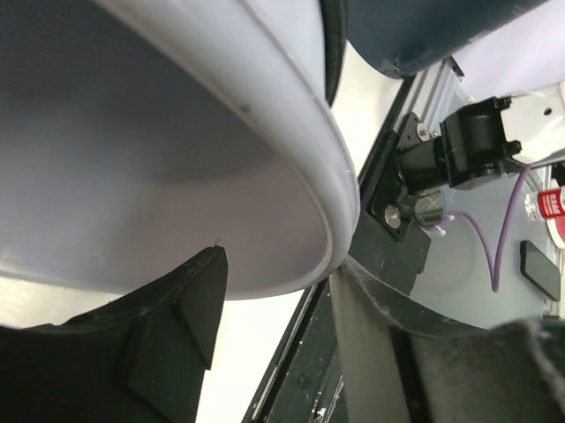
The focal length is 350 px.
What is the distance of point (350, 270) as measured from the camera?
11.0 centimetres

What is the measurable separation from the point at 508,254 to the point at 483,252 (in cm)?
9.2

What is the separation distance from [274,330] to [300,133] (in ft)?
0.899

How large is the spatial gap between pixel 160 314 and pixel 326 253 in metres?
0.060

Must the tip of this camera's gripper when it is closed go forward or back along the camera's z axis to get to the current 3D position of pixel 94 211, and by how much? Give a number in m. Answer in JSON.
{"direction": "forward", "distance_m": 0.066}

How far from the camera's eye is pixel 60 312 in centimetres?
22.4

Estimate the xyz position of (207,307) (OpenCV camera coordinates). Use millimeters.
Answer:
(-26, 31, 114)

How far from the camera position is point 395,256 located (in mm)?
433

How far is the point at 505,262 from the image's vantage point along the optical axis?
614 mm

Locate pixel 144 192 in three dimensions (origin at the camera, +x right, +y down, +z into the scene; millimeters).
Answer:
(-88, -14, 213)

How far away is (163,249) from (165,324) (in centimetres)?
13.8

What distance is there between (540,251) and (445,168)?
48.3 centimetres

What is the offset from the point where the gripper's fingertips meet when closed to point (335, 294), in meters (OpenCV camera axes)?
(0.022, 0.012, -0.028)

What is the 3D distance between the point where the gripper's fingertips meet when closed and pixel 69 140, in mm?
143

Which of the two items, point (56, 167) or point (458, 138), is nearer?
point (56, 167)

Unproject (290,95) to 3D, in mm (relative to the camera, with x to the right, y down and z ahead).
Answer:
(1, -23, 66)

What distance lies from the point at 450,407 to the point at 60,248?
23.7 centimetres

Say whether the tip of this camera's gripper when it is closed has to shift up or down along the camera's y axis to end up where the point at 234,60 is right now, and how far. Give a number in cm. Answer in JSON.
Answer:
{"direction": "up", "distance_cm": 4.2}

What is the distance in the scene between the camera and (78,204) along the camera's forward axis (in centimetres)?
21.3

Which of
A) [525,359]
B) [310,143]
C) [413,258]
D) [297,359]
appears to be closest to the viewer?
[525,359]

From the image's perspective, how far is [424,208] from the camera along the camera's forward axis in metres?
0.473

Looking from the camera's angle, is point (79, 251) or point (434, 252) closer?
point (79, 251)

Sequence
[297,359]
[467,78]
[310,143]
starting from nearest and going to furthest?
[310,143] < [297,359] < [467,78]

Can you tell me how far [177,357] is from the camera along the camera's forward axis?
0.086 metres

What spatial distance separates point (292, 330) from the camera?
329 millimetres

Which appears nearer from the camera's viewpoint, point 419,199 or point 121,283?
point 121,283

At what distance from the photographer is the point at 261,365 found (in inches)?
11.91
